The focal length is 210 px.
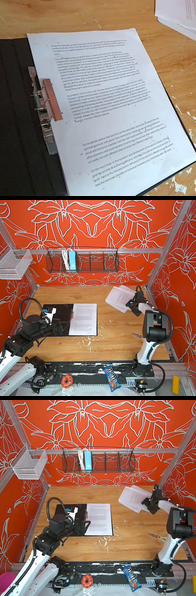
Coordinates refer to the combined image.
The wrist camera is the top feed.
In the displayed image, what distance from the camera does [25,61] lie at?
1.303 ft

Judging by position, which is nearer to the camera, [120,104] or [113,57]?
[120,104]

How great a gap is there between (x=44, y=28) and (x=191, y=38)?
0.344 m

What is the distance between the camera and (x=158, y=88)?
407 millimetres

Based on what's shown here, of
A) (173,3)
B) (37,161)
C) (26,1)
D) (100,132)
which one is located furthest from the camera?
(173,3)

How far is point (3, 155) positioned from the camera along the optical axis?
1.076 feet

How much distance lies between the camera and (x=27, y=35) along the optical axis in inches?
16.63

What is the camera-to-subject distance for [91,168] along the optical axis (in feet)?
1.069

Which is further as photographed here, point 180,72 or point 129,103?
point 180,72

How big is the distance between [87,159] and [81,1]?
1.070 feet

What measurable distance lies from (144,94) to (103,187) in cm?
16.9

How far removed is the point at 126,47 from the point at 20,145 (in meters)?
0.249

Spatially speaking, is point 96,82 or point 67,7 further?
point 67,7

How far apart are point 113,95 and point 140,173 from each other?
13.7cm

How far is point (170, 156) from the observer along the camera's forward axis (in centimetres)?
34.5

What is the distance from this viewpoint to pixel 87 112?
36.5 centimetres

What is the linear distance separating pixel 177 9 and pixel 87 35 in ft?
0.944

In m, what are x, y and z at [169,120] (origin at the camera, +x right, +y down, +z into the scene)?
(0.134, 0.042, 0.376)

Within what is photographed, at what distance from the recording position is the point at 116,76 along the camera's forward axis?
0.407 m

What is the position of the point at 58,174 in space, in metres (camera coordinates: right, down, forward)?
(-0.048, 0.097, 0.324)

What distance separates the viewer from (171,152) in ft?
1.141

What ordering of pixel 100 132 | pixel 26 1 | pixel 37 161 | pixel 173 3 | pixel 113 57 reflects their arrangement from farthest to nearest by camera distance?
pixel 173 3, pixel 26 1, pixel 113 57, pixel 100 132, pixel 37 161

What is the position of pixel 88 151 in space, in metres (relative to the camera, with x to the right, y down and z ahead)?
(-0.010, 0.075, 0.338)
